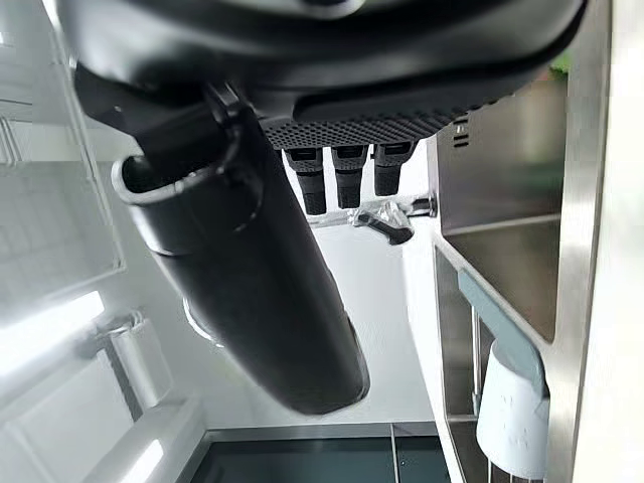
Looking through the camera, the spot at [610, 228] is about 134 mm away.
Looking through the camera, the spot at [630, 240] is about 127 mm away.
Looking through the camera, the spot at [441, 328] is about 572 mm away.
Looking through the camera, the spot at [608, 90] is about 121 mm away.
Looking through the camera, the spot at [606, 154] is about 128 mm away.
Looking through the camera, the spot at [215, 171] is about 48 mm away.
